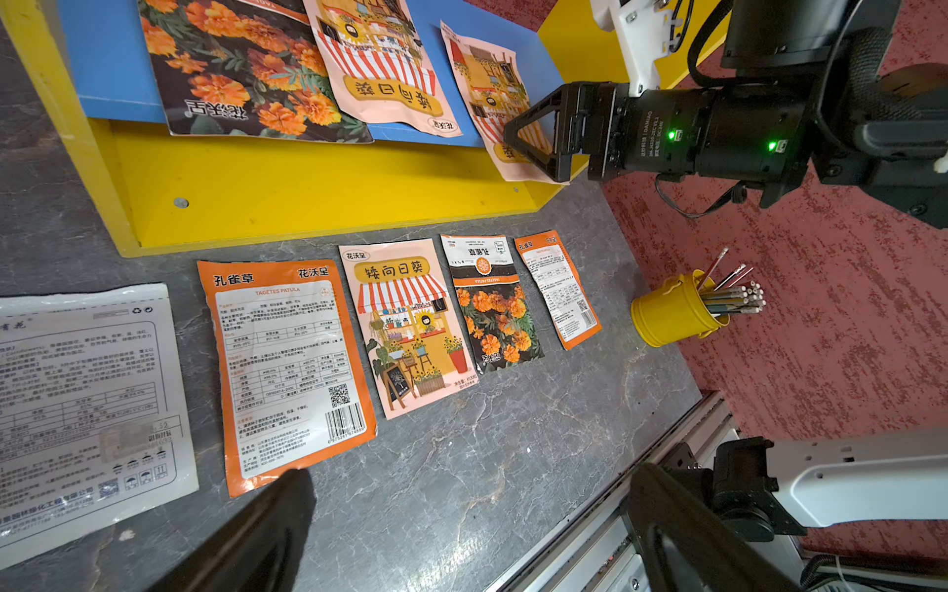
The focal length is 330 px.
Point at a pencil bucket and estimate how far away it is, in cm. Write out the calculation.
Pixel: (669, 313)
Opposite edges: (639, 334), (701, 300)
Size in pixels = √((701 − 639)² + (334 − 300)²) = 71 px
Real size ≈ 11.1 cm
Distance = focal length × real size / size in pixels = 330 × 11.1 / 71 = 51.6 cm
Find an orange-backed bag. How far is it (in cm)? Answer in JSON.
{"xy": [294, 391], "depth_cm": 27.6}
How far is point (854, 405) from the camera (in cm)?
53.2
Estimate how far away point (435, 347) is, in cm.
36.5
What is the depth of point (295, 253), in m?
0.33
